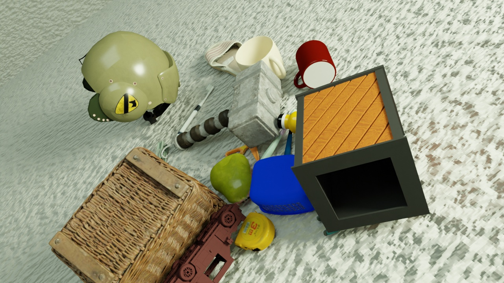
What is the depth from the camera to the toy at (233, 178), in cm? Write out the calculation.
Opposite edges: (234, 153), (234, 203)
True size parallel to the image plane ≈ 9.6 cm
Size in pixels = 203 - 153 = 50 px
Focal length ≈ 360 px
Distance = focal length × true size / size in pixels = 360 × 9.6 / 50 = 69.1 cm
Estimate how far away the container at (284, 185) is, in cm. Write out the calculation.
Opposite edges: (249, 196), (307, 196)
True size parallel to the image plane ≈ 9.8 cm
Size in pixels = 307 - 249 = 58 px
Distance = focal length × true size / size in pixels = 360 × 9.8 / 58 = 60.8 cm
